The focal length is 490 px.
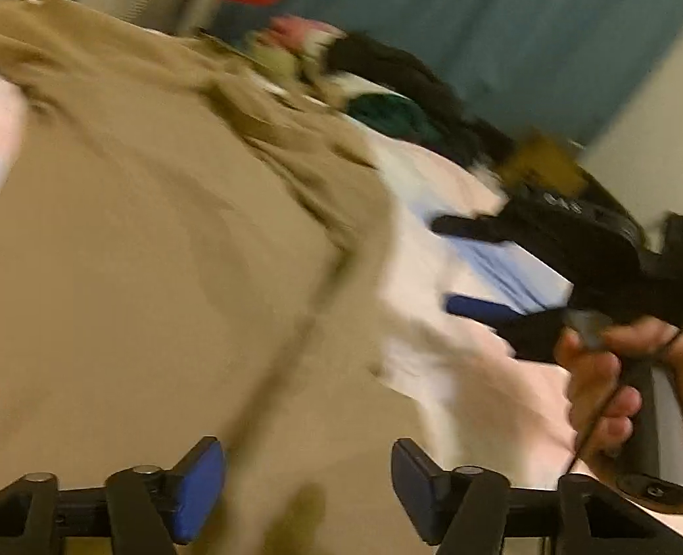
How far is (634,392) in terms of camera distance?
0.22 meters

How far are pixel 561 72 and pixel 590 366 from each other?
198.6cm

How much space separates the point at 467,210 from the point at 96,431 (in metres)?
0.66

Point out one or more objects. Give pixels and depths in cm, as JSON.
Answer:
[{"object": "tan garment", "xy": [146, 294], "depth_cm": 27.3}]

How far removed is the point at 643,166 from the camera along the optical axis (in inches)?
73.05

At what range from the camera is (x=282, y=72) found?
4.424 ft

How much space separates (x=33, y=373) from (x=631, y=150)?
7.769 ft

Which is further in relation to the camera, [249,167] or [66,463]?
[249,167]

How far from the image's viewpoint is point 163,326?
0.26 metres

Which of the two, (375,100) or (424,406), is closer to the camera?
(424,406)

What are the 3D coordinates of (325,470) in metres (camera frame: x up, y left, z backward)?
(-0.102, 0.008, -0.247)

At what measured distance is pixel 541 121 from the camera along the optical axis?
1965 mm

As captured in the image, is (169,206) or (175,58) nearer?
(169,206)

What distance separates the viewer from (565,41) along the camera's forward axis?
5.616ft

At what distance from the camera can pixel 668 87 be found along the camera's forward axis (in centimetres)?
177.6

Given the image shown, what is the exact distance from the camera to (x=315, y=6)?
4.902ft

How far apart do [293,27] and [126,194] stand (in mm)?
1229

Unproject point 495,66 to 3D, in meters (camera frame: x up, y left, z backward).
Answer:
(0.833, -0.605, -1.741)
